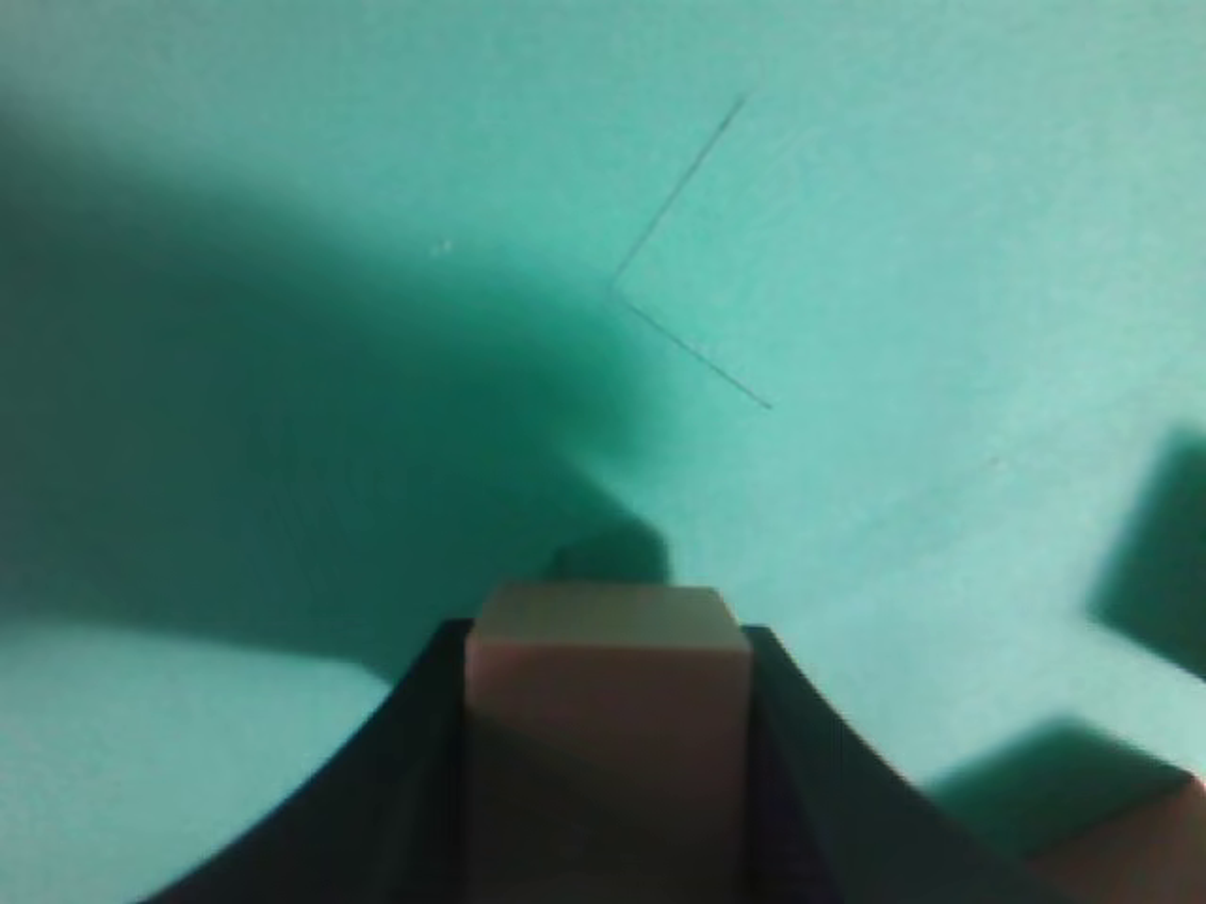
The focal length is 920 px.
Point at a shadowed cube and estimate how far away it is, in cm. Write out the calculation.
Position in the image: (605, 688)
Edges: (468, 742), (745, 742)
Span in pixels = 745 - 468 = 277 px
Actual span ~ 2.9 cm
Distance from the camera = focal length * actual span / span in pixels = 920 * 2.9 / 277 = 9.6 cm
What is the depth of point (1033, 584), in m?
0.134
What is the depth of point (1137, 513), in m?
0.131
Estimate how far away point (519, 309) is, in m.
0.122
